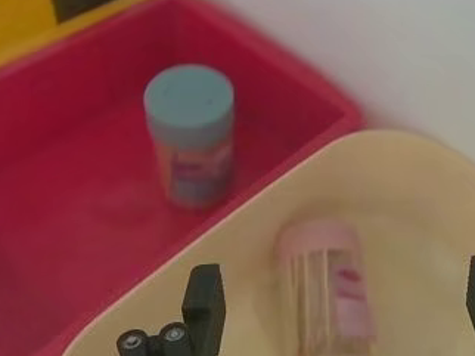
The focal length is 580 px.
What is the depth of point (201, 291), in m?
0.16
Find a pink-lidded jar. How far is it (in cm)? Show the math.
Location: (328, 328)
Edges: (281, 307), (369, 301)
Size in the image = sqrt((369 - 281)^2 + (307 - 301)^2) = 88 px
Physical size ≈ 4.7 cm
Distance from the camera = focal length * physical size / size in the image = 580 * 4.7 / 88 = 31.0 cm
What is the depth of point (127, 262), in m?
0.34
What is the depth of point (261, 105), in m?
0.40
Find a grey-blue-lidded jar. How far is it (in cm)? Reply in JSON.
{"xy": [188, 99], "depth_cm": 31.8}
